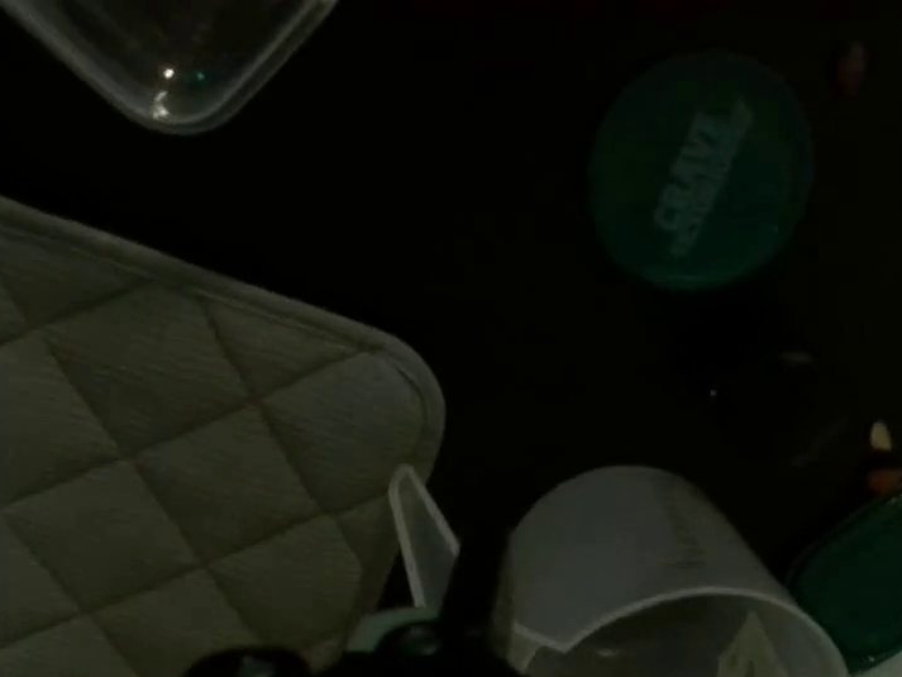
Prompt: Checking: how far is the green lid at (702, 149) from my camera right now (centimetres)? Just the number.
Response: 34.4

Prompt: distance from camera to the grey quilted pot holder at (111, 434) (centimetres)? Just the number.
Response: 34.4

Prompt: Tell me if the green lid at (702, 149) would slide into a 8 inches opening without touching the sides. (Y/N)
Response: Y

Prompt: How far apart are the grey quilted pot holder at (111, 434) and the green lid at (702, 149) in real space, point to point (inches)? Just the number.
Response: 9.6

